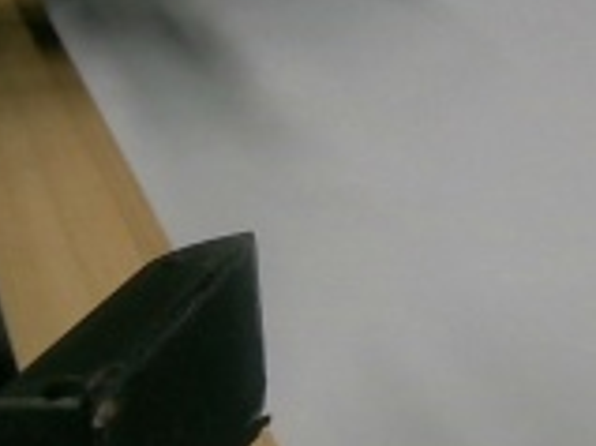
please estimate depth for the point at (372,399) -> Approx. 217 mm.
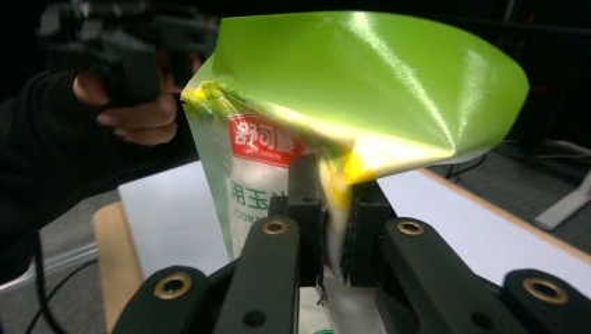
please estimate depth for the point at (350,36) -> Approx. 91 mm.
